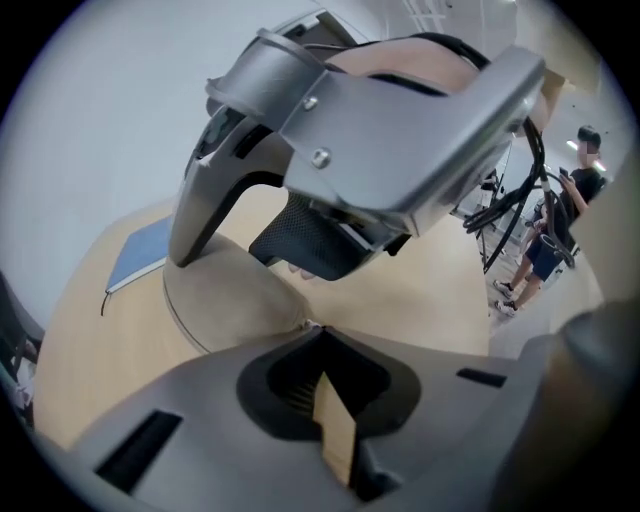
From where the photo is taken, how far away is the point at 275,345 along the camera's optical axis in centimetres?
6.0

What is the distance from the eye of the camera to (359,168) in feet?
0.140

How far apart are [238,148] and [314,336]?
117mm

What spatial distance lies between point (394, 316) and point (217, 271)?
0.153 metres

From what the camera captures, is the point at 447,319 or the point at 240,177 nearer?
the point at 240,177

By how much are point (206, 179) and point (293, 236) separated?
0.246 ft

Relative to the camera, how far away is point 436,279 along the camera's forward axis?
0.161 m

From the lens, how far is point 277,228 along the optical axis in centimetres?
12.6

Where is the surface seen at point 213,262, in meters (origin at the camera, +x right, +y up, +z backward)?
(-0.080, -0.005, -0.099)

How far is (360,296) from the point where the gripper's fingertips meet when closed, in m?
0.049

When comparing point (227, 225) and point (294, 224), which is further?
point (227, 225)

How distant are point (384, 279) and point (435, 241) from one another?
147mm

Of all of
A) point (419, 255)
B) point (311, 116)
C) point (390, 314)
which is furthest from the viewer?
point (419, 255)

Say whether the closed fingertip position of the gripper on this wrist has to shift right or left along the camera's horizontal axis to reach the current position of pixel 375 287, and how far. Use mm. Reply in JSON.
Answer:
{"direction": "right", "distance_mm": 50}

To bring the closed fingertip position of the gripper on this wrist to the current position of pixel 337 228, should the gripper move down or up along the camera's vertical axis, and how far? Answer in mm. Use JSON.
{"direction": "up", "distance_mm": 74}

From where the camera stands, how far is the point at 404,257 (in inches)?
7.58

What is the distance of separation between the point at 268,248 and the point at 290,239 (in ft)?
0.082

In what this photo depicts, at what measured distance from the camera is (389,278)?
0.162 metres

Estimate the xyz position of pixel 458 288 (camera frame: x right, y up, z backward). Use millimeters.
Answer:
(173, -41, -149)

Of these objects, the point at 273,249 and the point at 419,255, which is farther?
the point at 419,255

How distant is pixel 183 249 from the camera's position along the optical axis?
3.90 inches

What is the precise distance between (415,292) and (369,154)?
6.13 inches

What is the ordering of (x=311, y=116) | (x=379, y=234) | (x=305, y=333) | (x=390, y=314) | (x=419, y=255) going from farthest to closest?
(x=419, y=255) > (x=390, y=314) > (x=379, y=234) > (x=305, y=333) > (x=311, y=116)

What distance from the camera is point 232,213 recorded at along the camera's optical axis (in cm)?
29.3

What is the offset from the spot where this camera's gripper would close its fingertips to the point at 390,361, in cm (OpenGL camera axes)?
(1.8, 1.3, 6.2)

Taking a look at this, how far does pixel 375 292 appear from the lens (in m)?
0.148

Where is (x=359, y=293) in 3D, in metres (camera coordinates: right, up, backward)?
(0.039, -0.038, -0.148)
